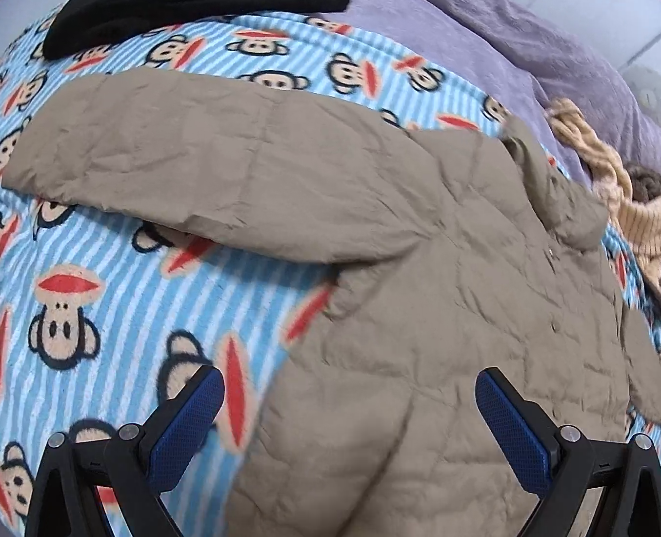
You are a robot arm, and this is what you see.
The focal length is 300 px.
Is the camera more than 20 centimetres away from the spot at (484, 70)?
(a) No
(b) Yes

b

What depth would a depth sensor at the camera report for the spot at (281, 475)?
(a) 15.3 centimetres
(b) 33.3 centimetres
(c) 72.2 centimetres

a

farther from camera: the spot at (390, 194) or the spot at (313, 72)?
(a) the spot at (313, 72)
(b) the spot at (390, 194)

a

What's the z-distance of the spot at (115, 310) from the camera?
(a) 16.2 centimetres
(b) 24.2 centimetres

a

